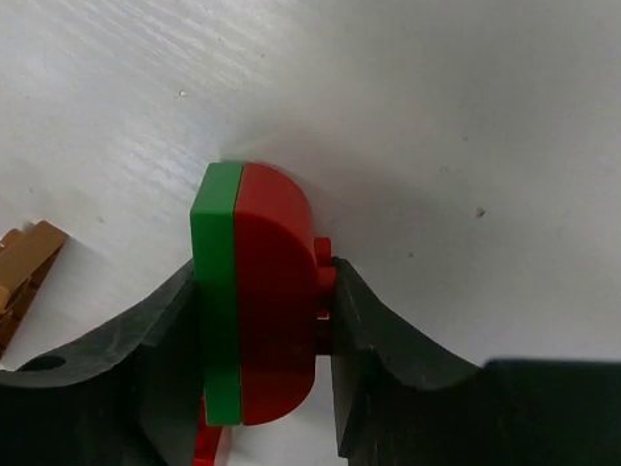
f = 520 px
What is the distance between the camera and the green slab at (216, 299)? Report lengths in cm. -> 12.0 cm
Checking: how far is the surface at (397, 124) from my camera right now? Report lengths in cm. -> 13.4 cm
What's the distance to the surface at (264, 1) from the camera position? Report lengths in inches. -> 4.8 in
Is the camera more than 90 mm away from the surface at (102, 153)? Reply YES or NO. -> YES
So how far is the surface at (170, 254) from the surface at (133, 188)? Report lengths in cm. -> 2.3 cm
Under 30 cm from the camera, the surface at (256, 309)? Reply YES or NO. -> YES
